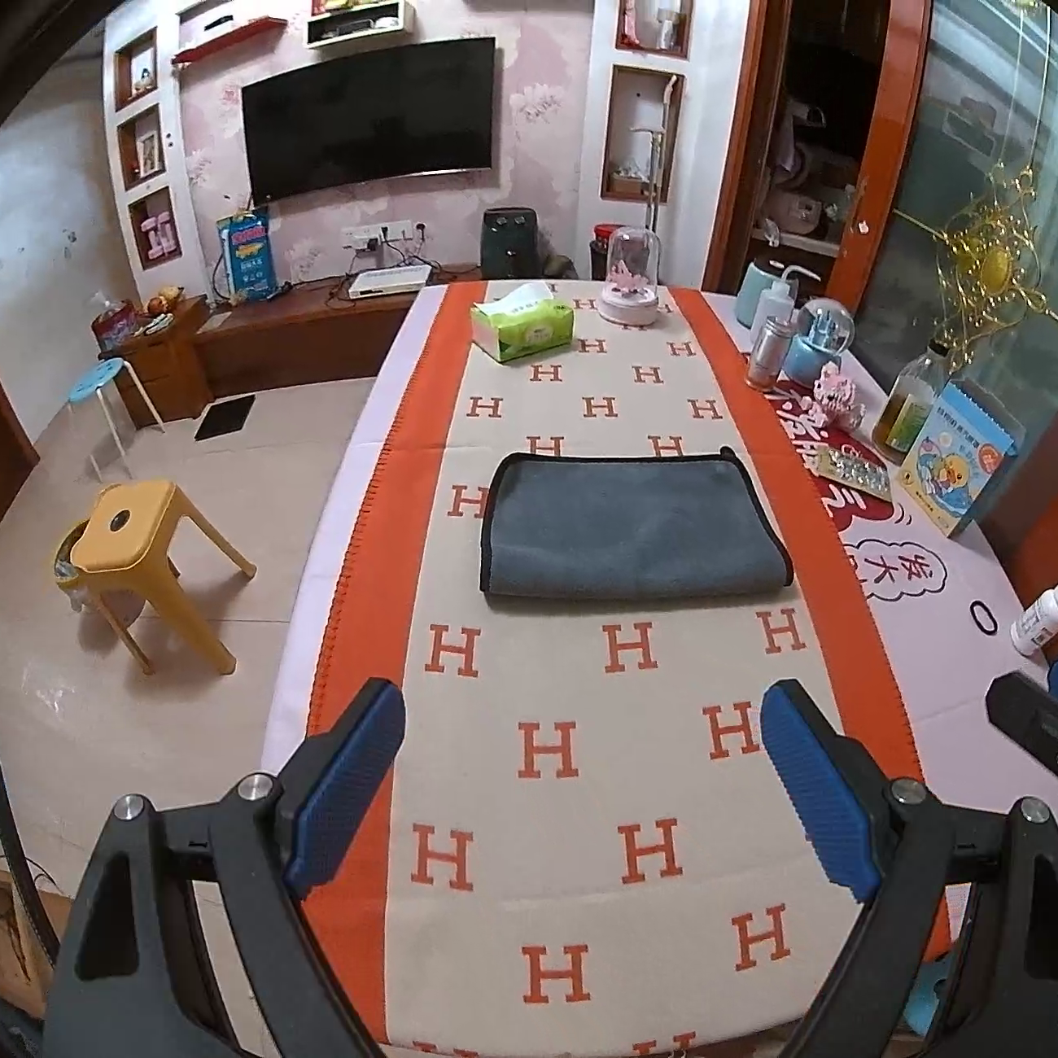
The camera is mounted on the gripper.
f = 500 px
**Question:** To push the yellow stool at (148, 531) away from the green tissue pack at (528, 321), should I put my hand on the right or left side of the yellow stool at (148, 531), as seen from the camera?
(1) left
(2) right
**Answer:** (2)

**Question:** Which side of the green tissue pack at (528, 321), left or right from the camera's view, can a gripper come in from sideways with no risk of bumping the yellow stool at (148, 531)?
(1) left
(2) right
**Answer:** (2)

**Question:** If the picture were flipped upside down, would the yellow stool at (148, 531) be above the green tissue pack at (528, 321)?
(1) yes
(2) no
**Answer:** (1)

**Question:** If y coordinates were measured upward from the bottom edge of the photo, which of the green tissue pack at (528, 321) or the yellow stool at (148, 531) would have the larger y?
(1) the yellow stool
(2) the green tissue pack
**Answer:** (2)

